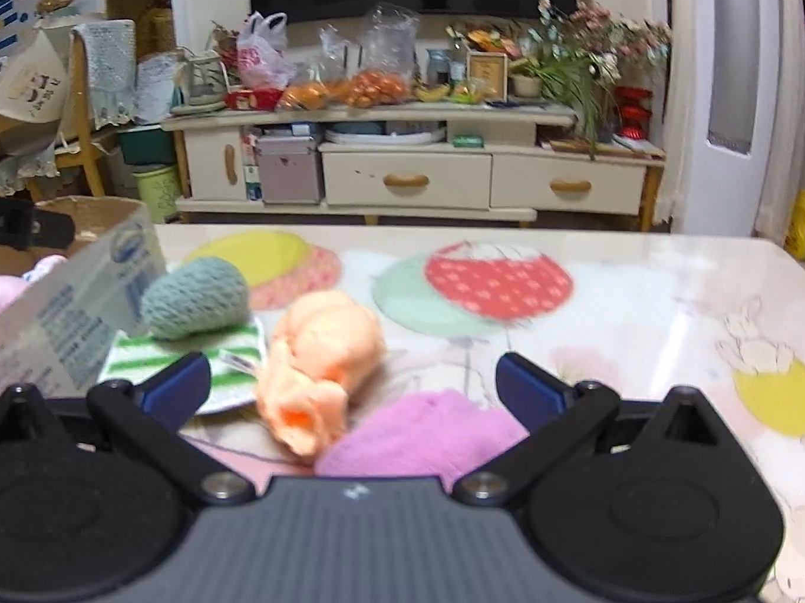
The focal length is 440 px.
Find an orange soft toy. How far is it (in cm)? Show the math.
Pixel: (327, 344)
Edges: (270, 348), (354, 391)
Size in pixels = sqrt((354 - 270)**2 + (391 - 348)**2) = 94 px
Real size ~ 5.3 cm
Depth = focal length * real size / size in pixels = 440 * 5.3 / 94 = 24.8 cm
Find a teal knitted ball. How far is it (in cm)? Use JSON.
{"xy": [203, 296], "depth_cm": 26.9}
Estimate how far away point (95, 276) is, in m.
0.27
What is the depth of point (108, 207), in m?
0.35
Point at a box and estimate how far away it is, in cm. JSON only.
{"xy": [52, 338], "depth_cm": 22.7}
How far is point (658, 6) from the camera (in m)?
1.07
